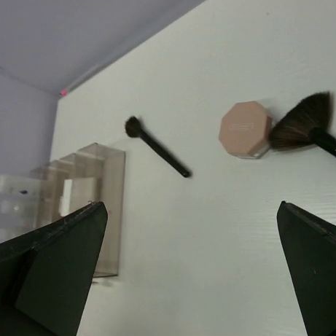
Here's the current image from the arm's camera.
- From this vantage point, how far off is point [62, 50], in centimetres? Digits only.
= 70.0
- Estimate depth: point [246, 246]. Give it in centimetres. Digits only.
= 32.2
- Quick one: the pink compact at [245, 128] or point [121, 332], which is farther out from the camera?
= point [121, 332]
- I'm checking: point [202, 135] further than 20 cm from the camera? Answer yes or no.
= yes
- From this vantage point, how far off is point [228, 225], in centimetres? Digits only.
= 34.6
